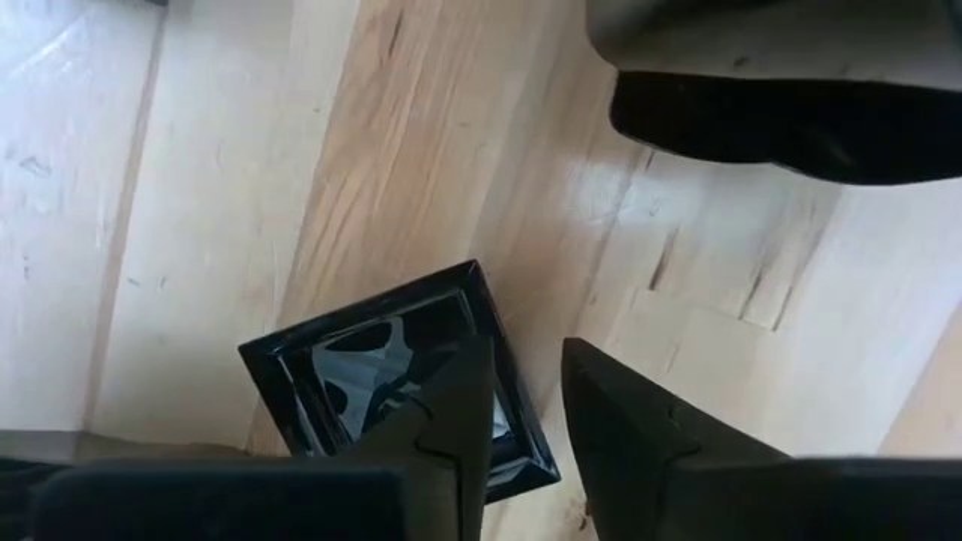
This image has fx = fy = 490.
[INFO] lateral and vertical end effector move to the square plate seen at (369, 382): 4.0 centimeters to the left; 1.6 centimeters down
